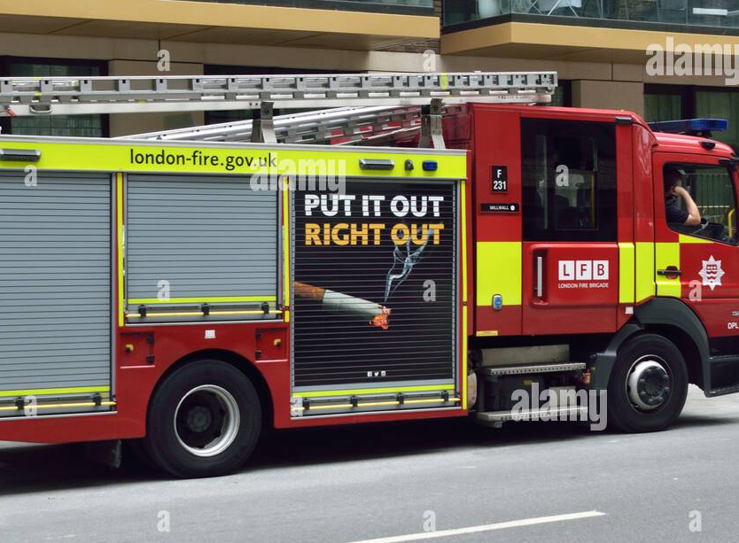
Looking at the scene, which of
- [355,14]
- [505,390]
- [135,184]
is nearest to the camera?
[135,184]

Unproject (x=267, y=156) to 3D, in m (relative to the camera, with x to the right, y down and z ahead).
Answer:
(-0.78, -0.88, 10.30)

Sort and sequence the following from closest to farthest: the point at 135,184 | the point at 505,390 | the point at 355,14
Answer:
the point at 135,184 < the point at 505,390 < the point at 355,14

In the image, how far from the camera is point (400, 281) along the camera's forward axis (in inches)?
431

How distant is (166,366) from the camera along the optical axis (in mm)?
9900

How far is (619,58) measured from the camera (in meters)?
20.7

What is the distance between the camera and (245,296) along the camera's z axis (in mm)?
10230

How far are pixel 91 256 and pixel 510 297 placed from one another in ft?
12.2

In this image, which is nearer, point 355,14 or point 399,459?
point 399,459

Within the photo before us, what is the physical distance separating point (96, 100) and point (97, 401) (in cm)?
227

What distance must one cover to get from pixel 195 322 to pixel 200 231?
0.68m

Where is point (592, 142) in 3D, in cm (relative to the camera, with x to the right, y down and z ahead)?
(194, -113, 1187)

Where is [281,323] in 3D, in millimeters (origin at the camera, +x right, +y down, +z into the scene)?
(-675, 400, 10370)

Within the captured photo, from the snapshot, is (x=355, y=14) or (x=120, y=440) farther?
(x=355, y=14)

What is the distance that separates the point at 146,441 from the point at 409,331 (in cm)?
235

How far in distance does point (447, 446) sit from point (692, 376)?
8.43 feet

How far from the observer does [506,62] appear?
19.8m

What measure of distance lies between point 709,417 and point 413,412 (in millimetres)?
4238

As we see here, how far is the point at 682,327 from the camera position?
493 inches

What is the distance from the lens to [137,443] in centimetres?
1007

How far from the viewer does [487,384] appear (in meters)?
11.6

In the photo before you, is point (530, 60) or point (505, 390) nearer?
point (505, 390)

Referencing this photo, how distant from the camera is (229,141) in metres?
11.3
